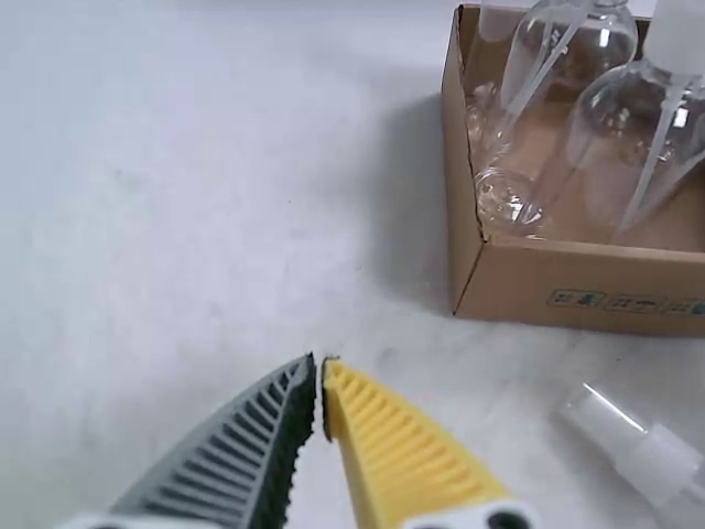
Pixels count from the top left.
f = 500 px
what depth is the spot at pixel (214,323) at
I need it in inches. 10.2 in
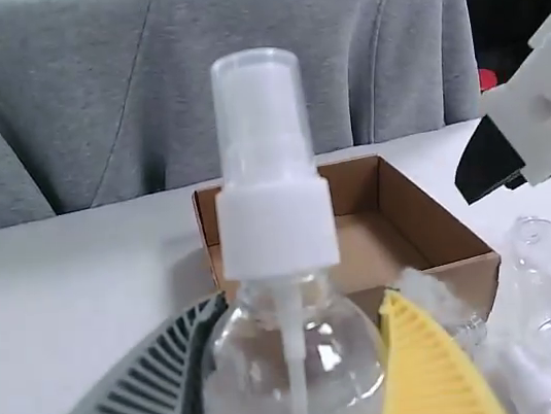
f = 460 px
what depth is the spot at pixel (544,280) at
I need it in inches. 12.3 in
